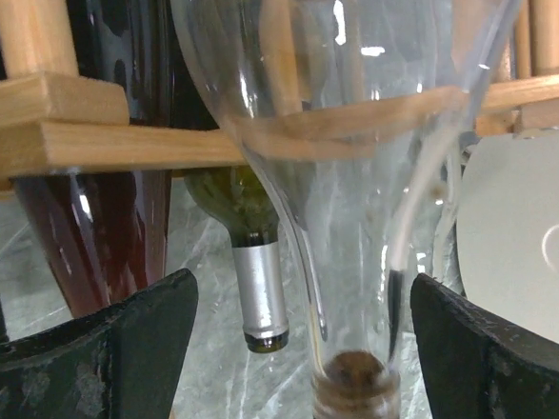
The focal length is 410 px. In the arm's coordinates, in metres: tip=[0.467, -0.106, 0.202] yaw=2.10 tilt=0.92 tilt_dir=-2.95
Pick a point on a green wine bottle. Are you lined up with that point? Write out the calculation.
Green wine bottle: pixel (227, 190)
Going straight down, the gripper lands at: (303, 277)
Gap right in the image ~ -0.010 m
Gap up in the image ~ 0.035 m
Image right, in the arm's axes = (cos(yaw), sin(yaw)) = (cos(2.10), sin(2.10)) = (-0.505, 0.863)
Image up, in the arm's axes = (-sin(yaw), cos(yaw)) = (-0.863, -0.505)
Move = gap right * image right + gap up * image up = -0.010 * (-0.505, 0.863) + 0.035 * (-0.863, -0.505) = (-0.025, -0.026) m
Target = tip + move = (0.467, -0.106) + (-0.025, -0.026) = (0.442, -0.132) m
Distance to move = sqrt((-0.025)**2 + (-0.026)**2) = 0.036 m
Lined up (within 0.02 m)? 0.036 >= 0.02, so no
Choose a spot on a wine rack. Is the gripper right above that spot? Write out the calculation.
Wine rack: pixel (42, 121)
Going straight down, the gripper lands at: (303, 277)
Gap right in the image ~ -0.072 m
Gap up in the image ~ 0.040 m
Image right, in the arm's axes = (cos(yaw), sin(yaw)) = (cos(2.10), sin(2.10)) = (-0.505, 0.863)
Image up, in the arm's axes = (-sin(yaw), cos(yaw)) = (-0.863, -0.505)
Move = gap right * image right + gap up * image up = -0.072 * (-0.505, 0.863) + 0.040 * (-0.863, -0.505) = (0.002, -0.082) m
Target = tip + move = (0.467, -0.106) + (0.002, -0.082) = (0.469, -0.188) m
Distance to move = sqrt(0.002**2 + (-0.082)**2) = 0.082 m
Lined up (within 0.02 m)? 0.082 >= 0.02, so no
